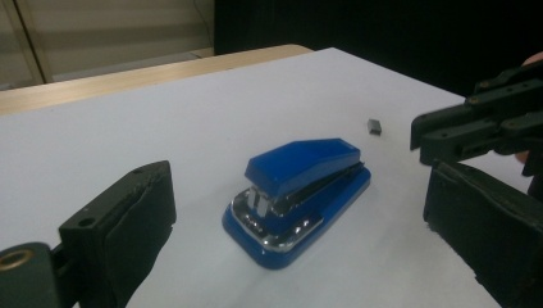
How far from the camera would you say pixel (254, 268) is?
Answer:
Approximately 17.1 centimetres
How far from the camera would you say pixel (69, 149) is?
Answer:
Approximately 23.0 centimetres
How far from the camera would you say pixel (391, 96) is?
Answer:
Approximately 42.7 centimetres
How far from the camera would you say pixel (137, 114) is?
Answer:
Approximately 28.6 centimetres
